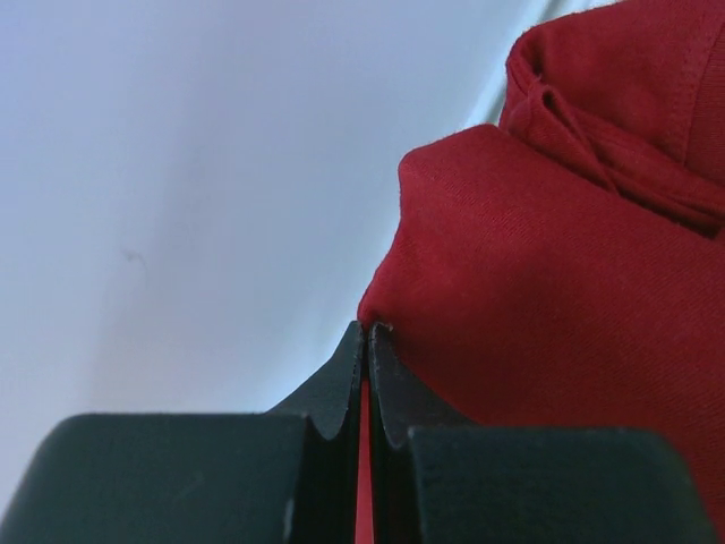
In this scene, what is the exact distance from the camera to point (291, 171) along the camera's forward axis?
0.21m

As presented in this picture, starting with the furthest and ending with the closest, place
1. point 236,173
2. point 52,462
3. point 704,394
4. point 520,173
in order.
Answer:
point 236,173
point 520,173
point 704,394
point 52,462

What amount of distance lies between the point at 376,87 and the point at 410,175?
85mm

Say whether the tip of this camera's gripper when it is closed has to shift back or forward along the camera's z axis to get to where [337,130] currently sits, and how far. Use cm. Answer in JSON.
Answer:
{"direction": "forward", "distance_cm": 6.0}

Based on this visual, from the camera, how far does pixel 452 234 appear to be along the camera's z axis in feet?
0.44

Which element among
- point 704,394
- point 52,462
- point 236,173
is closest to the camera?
point 52,462

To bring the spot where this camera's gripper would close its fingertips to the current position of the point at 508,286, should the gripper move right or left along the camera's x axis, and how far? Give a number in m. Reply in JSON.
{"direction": "right", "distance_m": 0.041}

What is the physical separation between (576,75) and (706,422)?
101 millimetres

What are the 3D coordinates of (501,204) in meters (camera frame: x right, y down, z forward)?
(0.038, -0.020, 0.128)

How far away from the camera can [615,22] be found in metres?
0.12

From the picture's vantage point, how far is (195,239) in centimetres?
21.8

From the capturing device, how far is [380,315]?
0.15 metres

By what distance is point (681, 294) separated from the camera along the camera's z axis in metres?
0.11

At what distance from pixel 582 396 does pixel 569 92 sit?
8.9 centimetres

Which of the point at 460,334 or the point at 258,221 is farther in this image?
the point at 258,221

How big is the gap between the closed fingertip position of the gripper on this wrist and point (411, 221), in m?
0.04

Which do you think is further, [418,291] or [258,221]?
[258,221]

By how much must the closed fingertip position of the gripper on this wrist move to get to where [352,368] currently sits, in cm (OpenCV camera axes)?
(-0.3, 0.1, -4.7)

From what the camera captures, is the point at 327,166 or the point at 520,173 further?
the point at 327,166

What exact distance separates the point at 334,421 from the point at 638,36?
0.432 feet

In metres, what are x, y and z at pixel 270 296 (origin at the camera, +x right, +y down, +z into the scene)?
(-0.055, 0.012, 0.242)

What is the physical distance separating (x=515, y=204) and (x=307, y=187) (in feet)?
0.39

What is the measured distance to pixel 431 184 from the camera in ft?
0.45

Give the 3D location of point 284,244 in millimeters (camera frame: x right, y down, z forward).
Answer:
(-44, -16, 230)

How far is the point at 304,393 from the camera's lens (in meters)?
0.09

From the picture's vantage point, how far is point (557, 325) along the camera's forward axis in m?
0.12

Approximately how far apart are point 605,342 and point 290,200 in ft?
0.51
